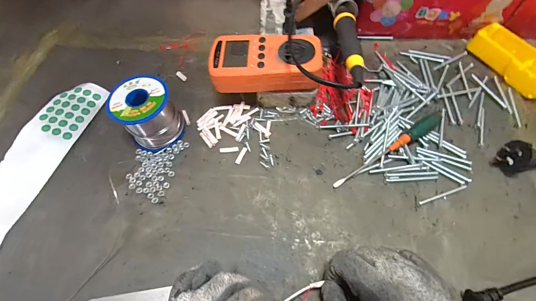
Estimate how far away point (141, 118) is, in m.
0.30
